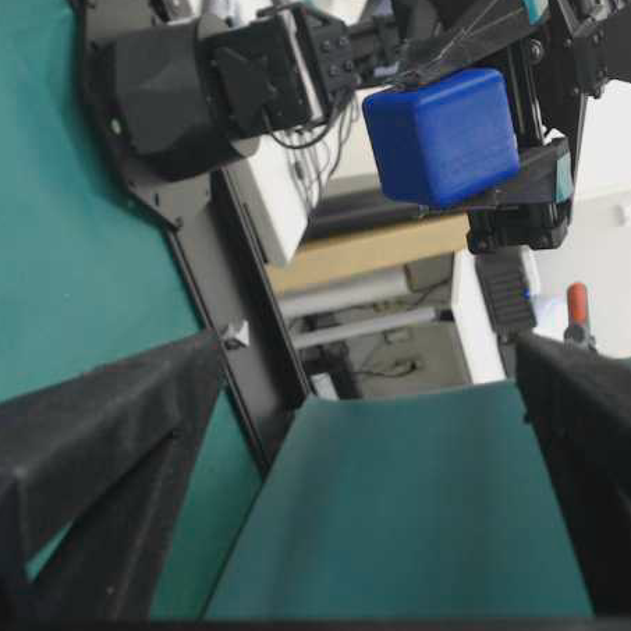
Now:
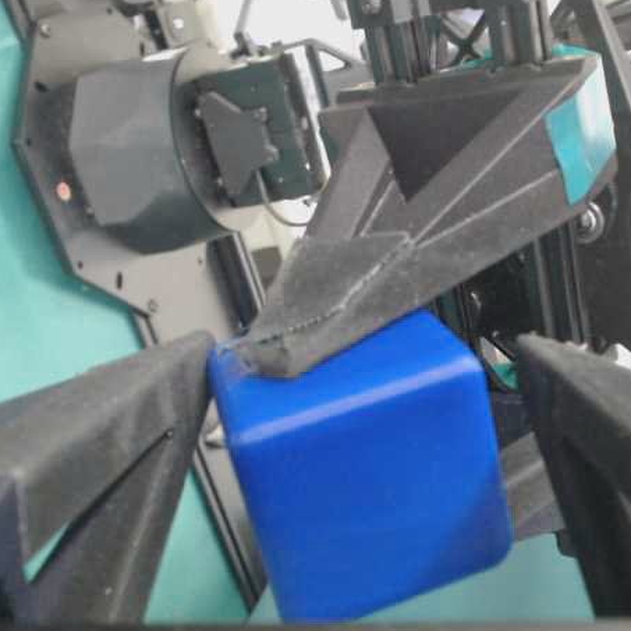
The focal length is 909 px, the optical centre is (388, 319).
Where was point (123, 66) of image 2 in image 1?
[149, 30]
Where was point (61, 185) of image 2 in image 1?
[114, 122]
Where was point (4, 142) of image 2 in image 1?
[70, 87]
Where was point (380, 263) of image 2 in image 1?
[453, 40]
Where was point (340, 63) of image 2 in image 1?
[319, 22]
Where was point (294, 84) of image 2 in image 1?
[286, 38]
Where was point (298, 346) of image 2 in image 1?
[424, 73]
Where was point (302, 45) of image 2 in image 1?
[289, 8]
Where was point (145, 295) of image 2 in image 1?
[174, 214]
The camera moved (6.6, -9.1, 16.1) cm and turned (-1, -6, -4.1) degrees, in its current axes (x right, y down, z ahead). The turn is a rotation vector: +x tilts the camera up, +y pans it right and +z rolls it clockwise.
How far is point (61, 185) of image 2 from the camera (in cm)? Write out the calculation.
In image 1: (114, 122)
Lens distortion: small
Without the rotation = (114, 122) rotated by (1, 6, 4.1) degrees = (229, 95)
Shift in x = 229 − 61 = 168 px
Pixels from centre = 229 − 388 = -159 px
Depth = (focal length × move right − pixels from centre × move ahead) / shift = (909 × 6.6 − (-159) × 16.1) / 168 = (5999.4 − (-2559.9)) / 168 = 8559.3 / 168 = 50.9 cm
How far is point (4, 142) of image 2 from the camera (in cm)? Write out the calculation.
In image 1: (70, 87)
Lens distortion: small
Without the rotation = (70, 87) rotated by (1, 6, 4.1) degrees = (189, 59)
Shift in x = 189 − 4 = 185 px
Pixels from centre = 189 − 388 = -199 px
Depth = (focal length × move right − pixels from centre × move ahead) / shift = (909 × 6.6 − (-199) × 16.1) / 185 = (5999.4 − (-3203.9)) / 185 = 9203.3 / 185 = 49.7 cm
